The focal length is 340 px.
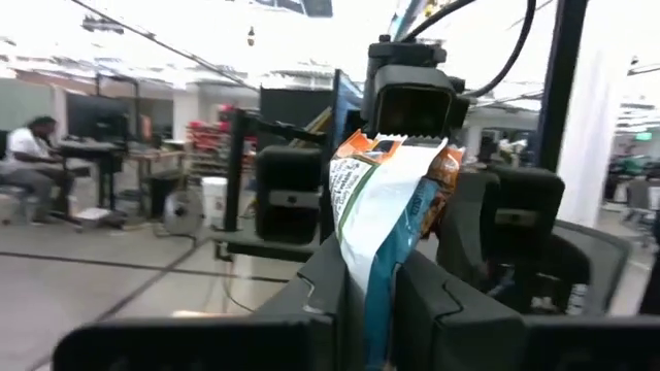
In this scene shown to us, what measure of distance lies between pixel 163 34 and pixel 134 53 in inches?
18.23

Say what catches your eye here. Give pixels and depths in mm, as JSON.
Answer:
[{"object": "wrapper", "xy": [385, 210], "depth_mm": 96}]

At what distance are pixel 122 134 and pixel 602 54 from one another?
505.8cm

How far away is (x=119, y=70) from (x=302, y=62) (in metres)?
2.492

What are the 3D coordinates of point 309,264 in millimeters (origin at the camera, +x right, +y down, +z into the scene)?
(-6, 18, 80)

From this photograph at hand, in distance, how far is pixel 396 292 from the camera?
0.272ft

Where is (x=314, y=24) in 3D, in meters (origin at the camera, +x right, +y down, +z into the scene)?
(-0.254, -2.212, 4.472)

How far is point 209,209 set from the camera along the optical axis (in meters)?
3.680

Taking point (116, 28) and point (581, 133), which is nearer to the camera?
point (581, 133)

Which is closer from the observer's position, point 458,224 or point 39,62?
point 458,224

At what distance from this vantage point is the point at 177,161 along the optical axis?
424.8cm

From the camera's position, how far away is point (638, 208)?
439.9cm

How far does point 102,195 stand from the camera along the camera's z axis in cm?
385.3

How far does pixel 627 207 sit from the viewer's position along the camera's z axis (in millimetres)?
4485

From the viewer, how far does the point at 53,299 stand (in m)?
2.320

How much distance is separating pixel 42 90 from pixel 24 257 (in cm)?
206.3

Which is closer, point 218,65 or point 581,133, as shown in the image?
point 581,133

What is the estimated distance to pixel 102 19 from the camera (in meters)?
4.364
